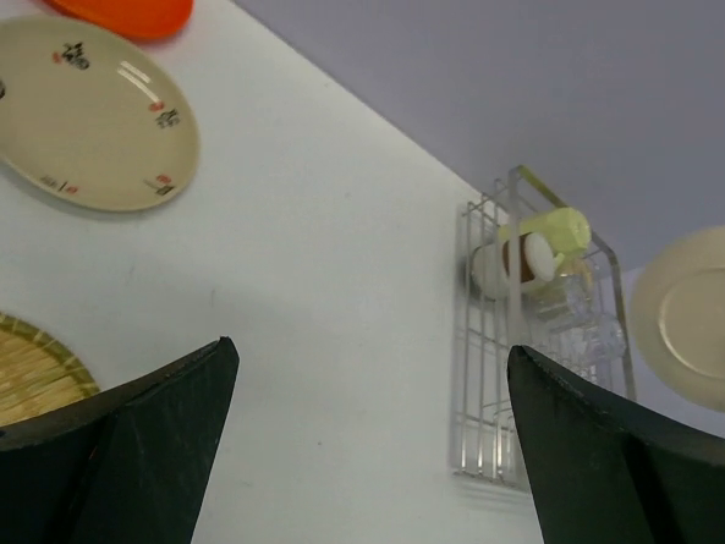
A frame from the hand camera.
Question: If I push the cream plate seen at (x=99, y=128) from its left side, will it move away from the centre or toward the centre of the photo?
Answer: toward the centre

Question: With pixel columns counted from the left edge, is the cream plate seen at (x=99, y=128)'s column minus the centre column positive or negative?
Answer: negative

